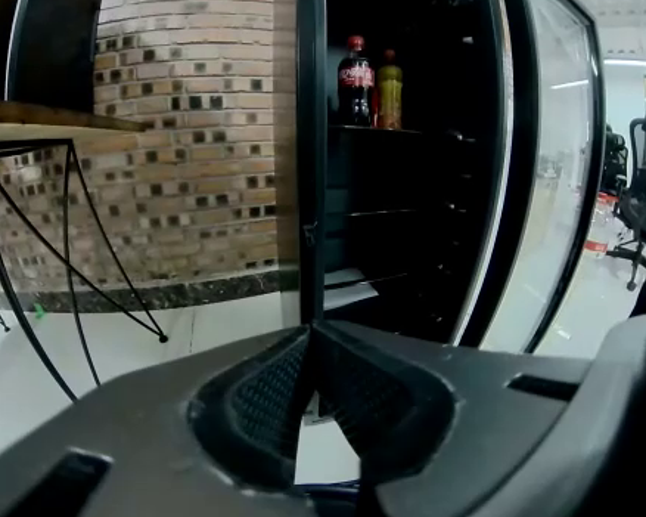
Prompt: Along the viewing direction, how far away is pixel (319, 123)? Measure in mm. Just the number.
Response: 216

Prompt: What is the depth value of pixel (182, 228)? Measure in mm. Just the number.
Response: 814

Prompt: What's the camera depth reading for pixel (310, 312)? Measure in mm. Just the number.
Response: 323

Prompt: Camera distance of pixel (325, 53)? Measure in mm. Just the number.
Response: 179

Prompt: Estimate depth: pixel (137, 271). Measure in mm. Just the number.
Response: 807

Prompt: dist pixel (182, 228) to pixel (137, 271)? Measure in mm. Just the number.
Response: 298

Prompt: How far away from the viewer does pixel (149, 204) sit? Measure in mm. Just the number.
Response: 715

